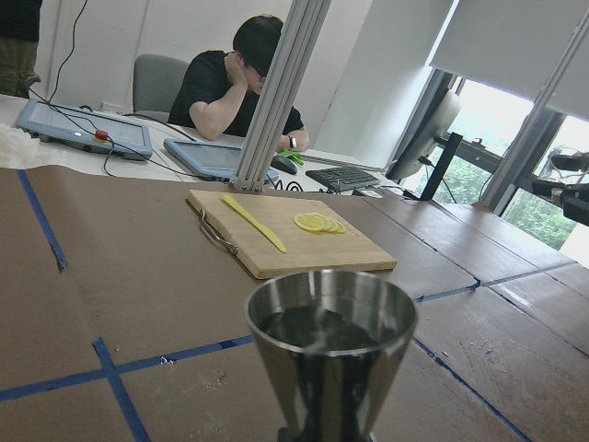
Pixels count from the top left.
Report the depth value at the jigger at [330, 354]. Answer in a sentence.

The jigger at [330, 354] appears at a camera distance of 18.1 cm.

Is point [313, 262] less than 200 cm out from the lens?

yes

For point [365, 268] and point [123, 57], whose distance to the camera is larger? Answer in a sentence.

Of point [365, 268] and point [123, 57], the one sitting further away is point [123, 57].

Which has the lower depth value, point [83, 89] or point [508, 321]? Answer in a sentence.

Looking at point [83, 89] and point [508, 321], the camera sits closer to point [508, 321].

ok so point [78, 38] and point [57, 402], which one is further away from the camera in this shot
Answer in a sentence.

In this photo, of point [78, 38] and point [57, 402], the more distant one is point [78, 38].

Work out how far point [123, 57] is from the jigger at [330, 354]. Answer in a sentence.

The distance separating point [123, 57] and the jigger at [330, 354] is roughly 267.4 cm.

